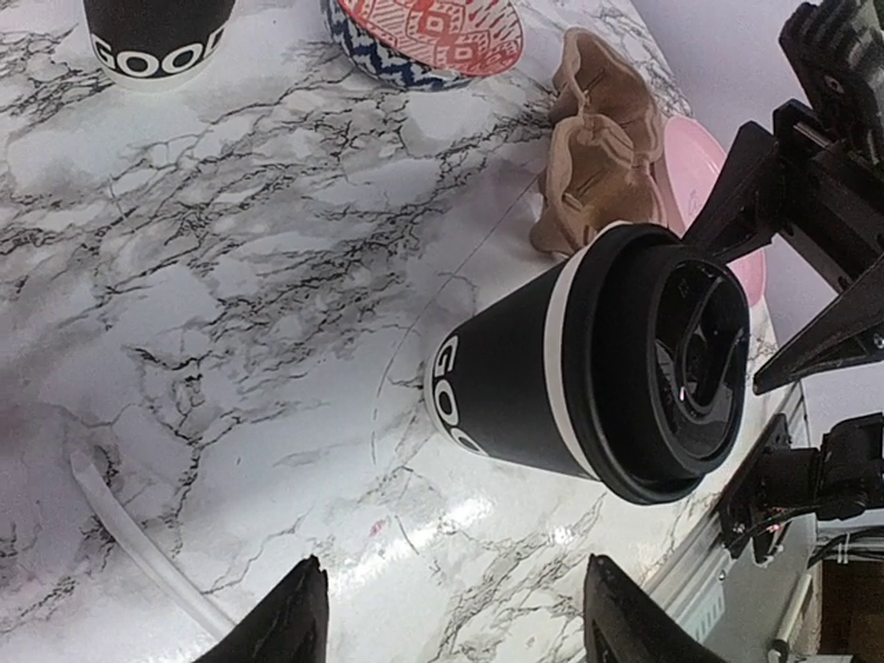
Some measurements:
Which side edge, right or left, would the brown cup carrier at (x=597, y=183) leave the frame through if it took the shortest horizontal path out?
right
Starting from the centre of the picture, which direction leads toward the brown cup carrier at (x=597, y=183), left or right?
right
